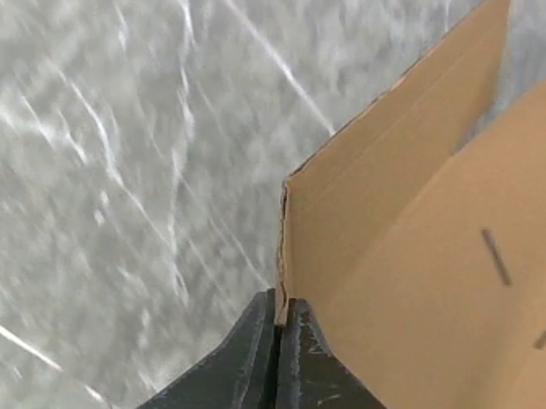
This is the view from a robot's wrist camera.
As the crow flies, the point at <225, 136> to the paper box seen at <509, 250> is 15.4 centimetres.
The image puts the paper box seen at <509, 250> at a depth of 29.0 centimetres.
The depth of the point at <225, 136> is 33.8 centimetres.
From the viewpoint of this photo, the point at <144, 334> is 30.5 centimetres away.
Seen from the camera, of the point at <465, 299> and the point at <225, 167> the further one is the point at <225, 167>.
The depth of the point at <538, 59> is 36.1 centimetres.
